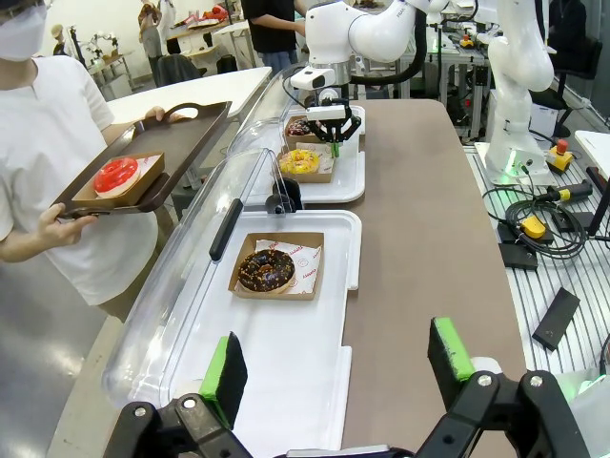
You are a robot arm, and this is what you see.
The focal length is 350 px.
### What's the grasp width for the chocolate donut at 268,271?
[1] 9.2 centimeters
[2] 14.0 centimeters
1

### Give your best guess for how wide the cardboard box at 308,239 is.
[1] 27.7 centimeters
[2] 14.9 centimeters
2

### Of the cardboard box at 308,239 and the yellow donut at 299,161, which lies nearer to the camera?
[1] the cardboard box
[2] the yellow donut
1

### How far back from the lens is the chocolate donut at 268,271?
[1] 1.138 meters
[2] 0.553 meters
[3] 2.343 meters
2

